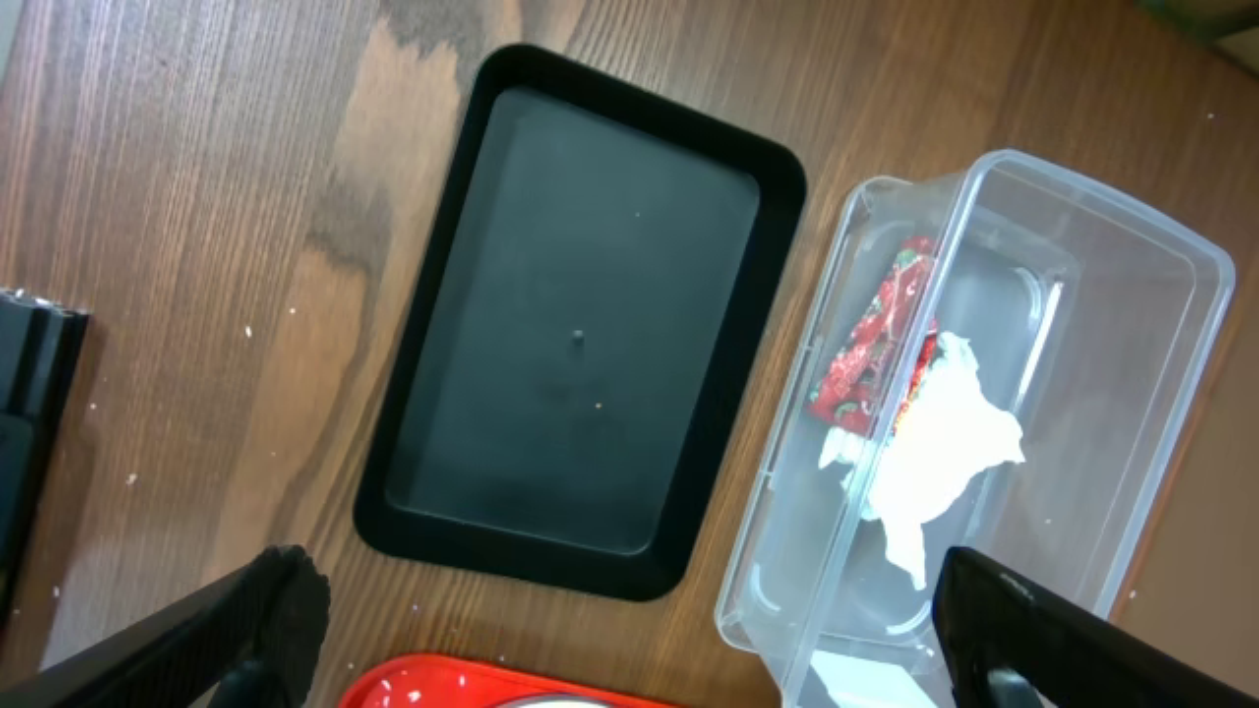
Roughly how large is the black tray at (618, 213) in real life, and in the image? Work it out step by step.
Physical size ≈ 29.0 cm
Opposite edges: (514, 574), (652, 94)
Apparent size = √((652 - 514)² + (574 - 94)²) = 499 px
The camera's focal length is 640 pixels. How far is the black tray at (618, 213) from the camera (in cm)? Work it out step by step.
Depth = focal length · physical size / apparent size = 640 · 29.0 / 499 = 37.2 cm
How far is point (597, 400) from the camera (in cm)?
38.2
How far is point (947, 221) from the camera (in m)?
0.311
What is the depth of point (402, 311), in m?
0.350
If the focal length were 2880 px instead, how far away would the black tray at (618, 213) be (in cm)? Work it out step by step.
Depth = focal length · physical size / apparent size = 2880 · 29.0 / 499 = 167.4 cm
